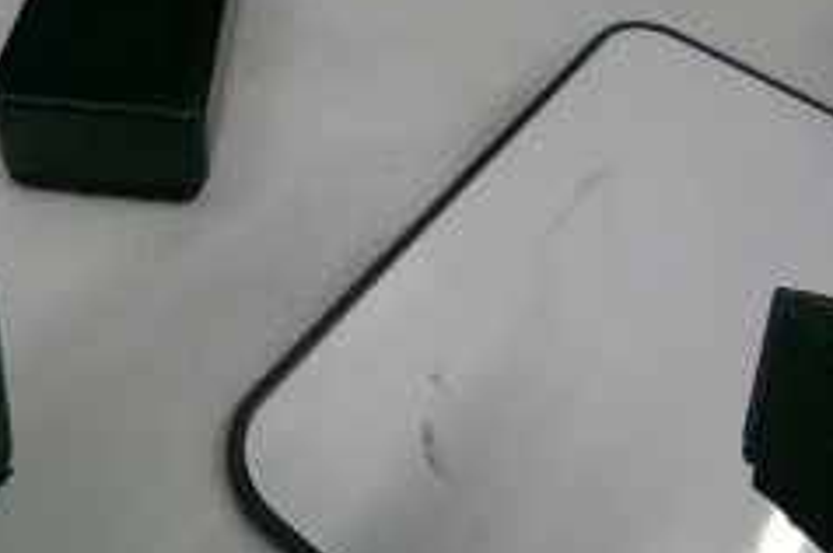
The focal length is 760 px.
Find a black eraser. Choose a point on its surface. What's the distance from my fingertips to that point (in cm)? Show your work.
Where the fingertips would meet: at (373, 313), depth ≈ 11.4 cm
Black eraser: at (103, 82), depth ≈ 17.1 cm
Ahead = object depth − fingertip depth = 17.1 − 11.4 = 5.7 cm
Right of the fingertips ≈ -5.6 cm
Down from the fingertips ≈ -4.8 cm
Straight-line distance = √(ahead² + right² + down²) = √(5.7² + (-5.6)² + (-4.8)²) = 9.3 cm
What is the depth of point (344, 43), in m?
0.23
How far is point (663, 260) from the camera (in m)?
0.19
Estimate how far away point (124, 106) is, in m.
0.17
